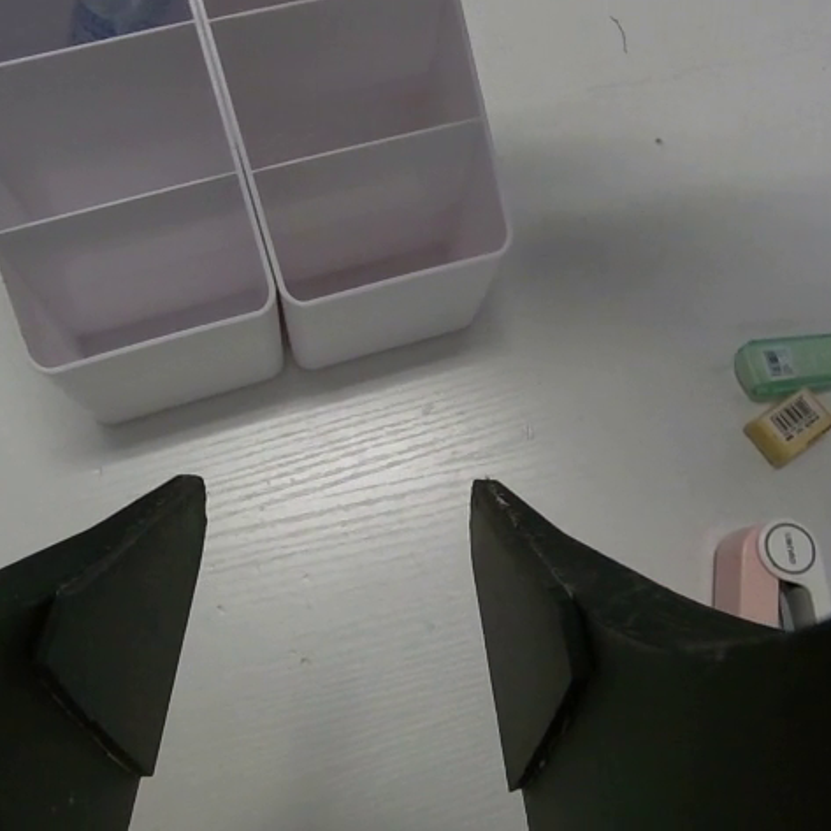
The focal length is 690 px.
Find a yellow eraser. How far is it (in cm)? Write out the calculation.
Pixel: (791, 426)
Edge pixels: (758, 451), (819, 403)
Span in pixels = sqrt((819 - 758)**2 + (451 - 403)**2) = 78 px
Physical span ~ 3.5 cm
Depth = focal length * physical span / span in pixels = 690 * 3.5 / 78 = 31.0 cm
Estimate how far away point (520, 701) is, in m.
0.10
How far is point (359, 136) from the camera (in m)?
0.32
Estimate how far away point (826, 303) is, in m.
0.35
